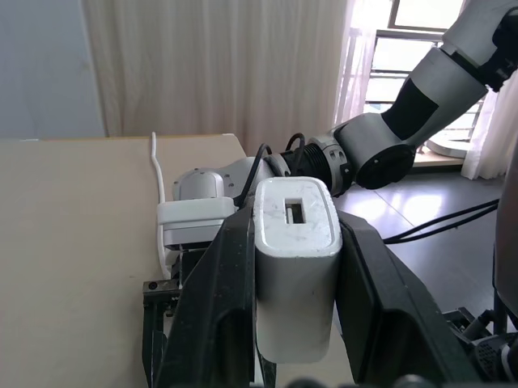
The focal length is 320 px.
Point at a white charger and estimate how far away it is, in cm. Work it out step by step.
Position in the image: (295, 217)
Endpoints: (296, 177), (301, 362)
Size in the image = sqrt((301 - 296)**2 + (362 - 177)**2) = 185 px
Real size ~ 5.8 cm
Distance = focal length * real size / size in the image = 320 * 5.8 / 185 = 10.0 cm
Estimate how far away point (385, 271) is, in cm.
6.5
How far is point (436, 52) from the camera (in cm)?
28.8
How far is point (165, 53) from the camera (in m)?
1.178
